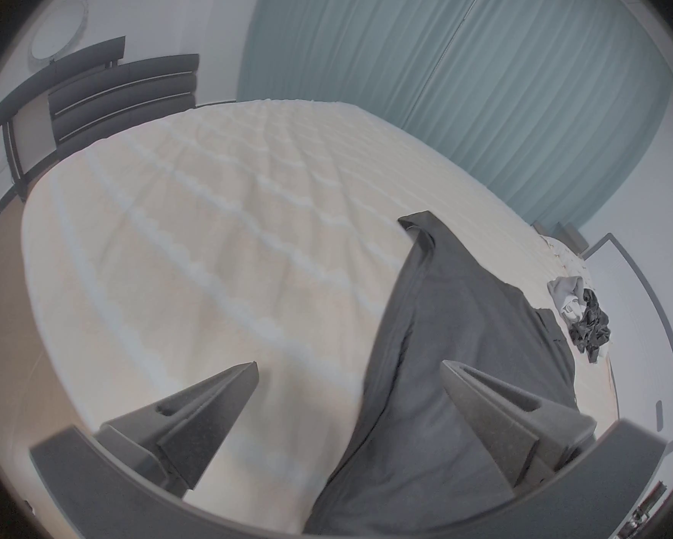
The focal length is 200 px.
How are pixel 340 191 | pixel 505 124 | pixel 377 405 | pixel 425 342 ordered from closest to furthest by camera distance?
pixel 377 405, pixel 425 342, pixel 340 191, pixel 505 124

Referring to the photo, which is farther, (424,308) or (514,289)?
(514,289)

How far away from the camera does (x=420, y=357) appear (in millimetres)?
171

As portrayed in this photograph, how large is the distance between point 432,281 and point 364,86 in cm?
161.7

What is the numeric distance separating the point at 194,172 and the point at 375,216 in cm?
26.3

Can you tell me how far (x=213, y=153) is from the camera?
25.1 centimetres

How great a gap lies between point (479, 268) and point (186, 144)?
1.742 ft

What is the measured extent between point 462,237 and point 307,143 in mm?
381

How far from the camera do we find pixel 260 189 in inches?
9.27

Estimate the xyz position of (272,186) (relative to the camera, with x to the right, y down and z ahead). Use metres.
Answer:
(-0.086, -0.110, 0.247)

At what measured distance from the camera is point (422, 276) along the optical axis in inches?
9.48

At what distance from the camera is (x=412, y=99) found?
3.462 feet

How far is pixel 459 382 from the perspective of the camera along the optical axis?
0.223 feet

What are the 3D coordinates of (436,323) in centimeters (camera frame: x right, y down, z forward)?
(11.2, 6.1, 20.3)

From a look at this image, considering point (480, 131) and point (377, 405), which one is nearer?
point (377, 405)

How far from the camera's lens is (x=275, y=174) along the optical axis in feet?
0.871

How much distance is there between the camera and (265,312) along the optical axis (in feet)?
0.497

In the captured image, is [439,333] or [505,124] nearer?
[439,333]

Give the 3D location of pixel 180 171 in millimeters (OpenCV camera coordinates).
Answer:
(-209, -129, 207)

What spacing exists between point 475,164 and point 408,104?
65.0 cm

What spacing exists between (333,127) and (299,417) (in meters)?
0.664

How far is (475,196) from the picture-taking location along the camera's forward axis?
0.656m

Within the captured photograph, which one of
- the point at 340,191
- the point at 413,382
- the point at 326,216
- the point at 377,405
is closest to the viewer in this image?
the point at 377,405
